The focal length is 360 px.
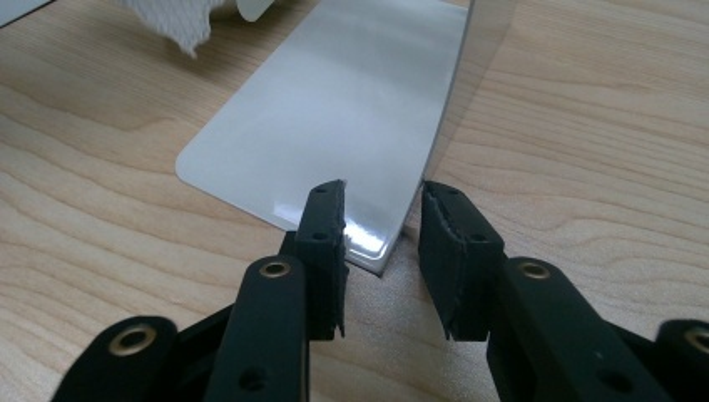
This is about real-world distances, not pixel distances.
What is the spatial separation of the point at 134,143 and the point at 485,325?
0.137 meters

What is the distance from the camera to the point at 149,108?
148 mm

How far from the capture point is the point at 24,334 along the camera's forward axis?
4.07 inches

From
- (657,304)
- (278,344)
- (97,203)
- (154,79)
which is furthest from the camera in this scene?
(154,79)

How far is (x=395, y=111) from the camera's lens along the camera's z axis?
14.0 centimetres

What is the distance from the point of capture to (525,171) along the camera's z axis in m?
0.125

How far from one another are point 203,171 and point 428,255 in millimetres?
86

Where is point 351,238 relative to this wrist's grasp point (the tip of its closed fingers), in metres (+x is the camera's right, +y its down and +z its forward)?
(-0.009, 0.005, 0.002)

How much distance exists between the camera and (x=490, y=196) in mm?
120

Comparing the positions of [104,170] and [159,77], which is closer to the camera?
[104,170]

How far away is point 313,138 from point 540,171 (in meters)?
0.081

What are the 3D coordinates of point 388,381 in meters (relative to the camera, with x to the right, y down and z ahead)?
(0.009, 0.047, 0.094)

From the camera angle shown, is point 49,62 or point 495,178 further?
point 49,62

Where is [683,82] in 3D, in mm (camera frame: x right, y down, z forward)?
(130, -47, 143)

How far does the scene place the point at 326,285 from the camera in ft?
0.240

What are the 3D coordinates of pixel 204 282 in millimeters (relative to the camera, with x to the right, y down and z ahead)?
(-45, 25, 109)

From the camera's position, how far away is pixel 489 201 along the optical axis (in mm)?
119

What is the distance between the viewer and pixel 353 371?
0.312 ft

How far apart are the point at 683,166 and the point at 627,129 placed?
2.1cm

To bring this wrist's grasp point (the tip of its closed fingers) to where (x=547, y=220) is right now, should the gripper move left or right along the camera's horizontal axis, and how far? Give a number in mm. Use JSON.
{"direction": "right", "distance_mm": 53}

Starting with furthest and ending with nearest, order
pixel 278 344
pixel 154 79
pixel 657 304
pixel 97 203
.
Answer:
pixel 154 79, pixel 97 203, pixel 657 304, pixel 278 344

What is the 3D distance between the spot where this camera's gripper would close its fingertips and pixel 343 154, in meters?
0.032

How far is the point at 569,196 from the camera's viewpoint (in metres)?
0.119

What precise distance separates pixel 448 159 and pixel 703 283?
3.17 inches

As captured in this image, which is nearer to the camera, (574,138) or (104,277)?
(104,277)

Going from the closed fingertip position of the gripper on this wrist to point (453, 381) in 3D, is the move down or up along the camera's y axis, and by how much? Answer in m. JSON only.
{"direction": "down", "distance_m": 0.040}

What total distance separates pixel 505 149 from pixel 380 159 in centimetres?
4.5
